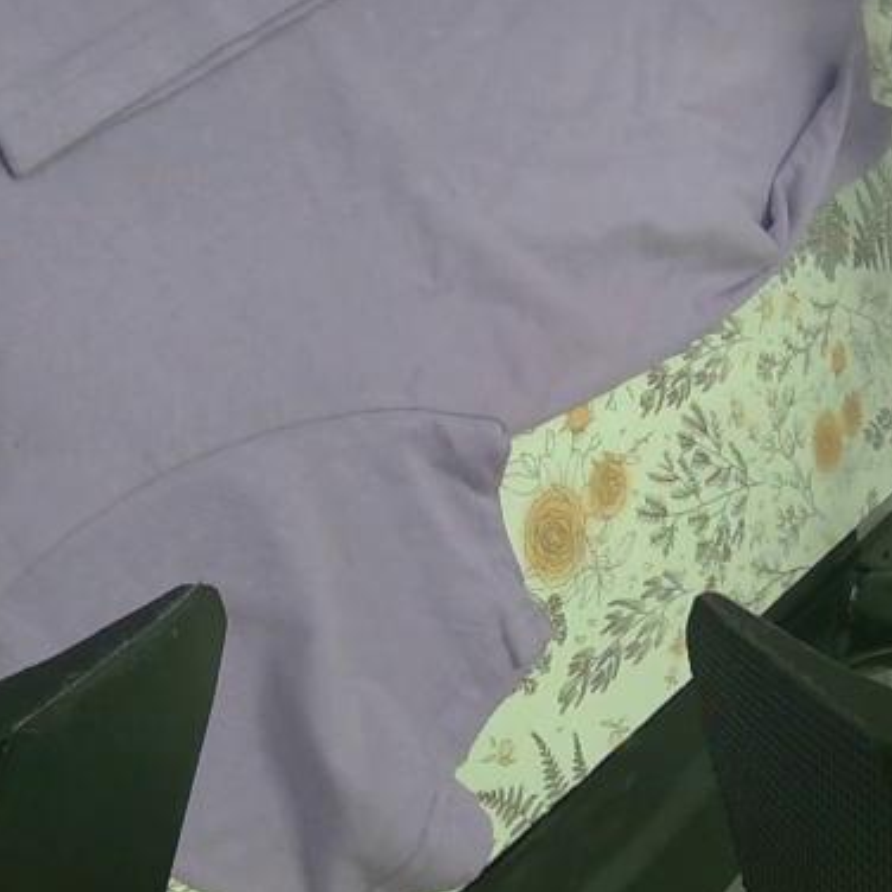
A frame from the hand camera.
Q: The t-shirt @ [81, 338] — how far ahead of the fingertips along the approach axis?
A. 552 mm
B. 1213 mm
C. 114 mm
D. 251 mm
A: C. 114 mm
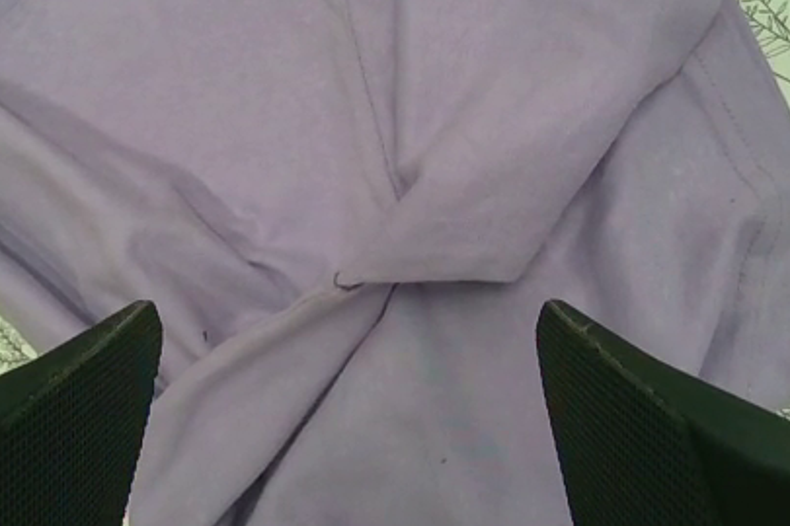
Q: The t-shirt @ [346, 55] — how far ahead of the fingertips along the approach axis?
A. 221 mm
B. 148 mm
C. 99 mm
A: B. 148 mm
